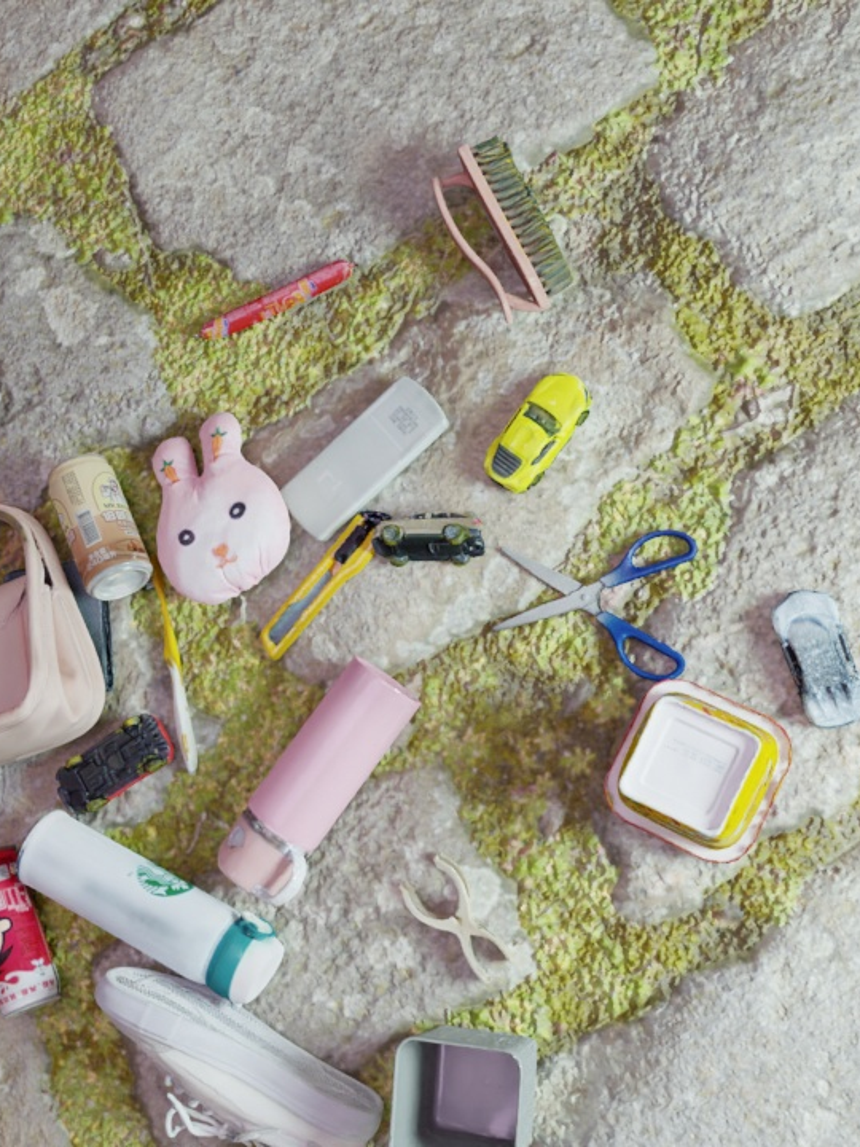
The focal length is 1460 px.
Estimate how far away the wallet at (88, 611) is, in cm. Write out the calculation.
Endpoints: (8, 572), (114, 687)
True size ~ 13.5 cm
Size in the image = sqrt((114 - 8)**2 + (687 - 572)**2) = 156 px
Depth = focal length * true size / size in the image = 1460 * 13.5 / 156 = 126.3 cm
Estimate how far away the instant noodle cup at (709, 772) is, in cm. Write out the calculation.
Endpoints: (623, 739), (772, 809)
True size ~ 11.7 cm
Size in the image = sqrt((772 - 623)**2 + (809 - 739)**2) = 165 px
Depth = focal length * true size / size in the image = 1460 * 11.7 / 165 = 103.5 cm
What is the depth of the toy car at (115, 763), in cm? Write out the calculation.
Endpoints: (59, 799), (166, 728)
True size ~ 10.7 cm
Size in the image = sqrt((166 - 59)**2 + (799 - 728)**2) = 128 px
Depth = focal length * true size / size in the image = 1460 * 10.7 / 128 = 122.0 cm
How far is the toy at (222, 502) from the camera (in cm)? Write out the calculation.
Endpoints: (219, 411), (219, 604)
True size ~ 16.1 cm
Size in the image = 604 - 411 = 193 px
Depth = focal length * true size / size in the image = 1460 * 16.1 / 193 = 121.8 cm
